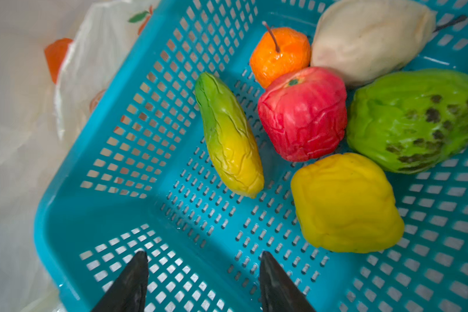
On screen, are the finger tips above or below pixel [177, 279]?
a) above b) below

a) above

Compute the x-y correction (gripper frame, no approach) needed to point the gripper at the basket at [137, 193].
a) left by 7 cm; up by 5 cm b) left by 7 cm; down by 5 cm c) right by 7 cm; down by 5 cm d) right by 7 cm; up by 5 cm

b) left by 7 cm; down by 5 cm

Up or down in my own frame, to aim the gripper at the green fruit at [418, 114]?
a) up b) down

a) up

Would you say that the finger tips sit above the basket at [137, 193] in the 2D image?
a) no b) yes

a) no

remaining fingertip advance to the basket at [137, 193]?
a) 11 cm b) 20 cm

a) 11 cm

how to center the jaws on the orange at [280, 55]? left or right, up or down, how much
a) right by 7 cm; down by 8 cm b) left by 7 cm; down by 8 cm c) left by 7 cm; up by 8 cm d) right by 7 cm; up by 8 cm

d) right by 7 cm; up by 8 cm

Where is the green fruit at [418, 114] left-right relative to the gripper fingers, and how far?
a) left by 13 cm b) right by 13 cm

b) right by 13 cm

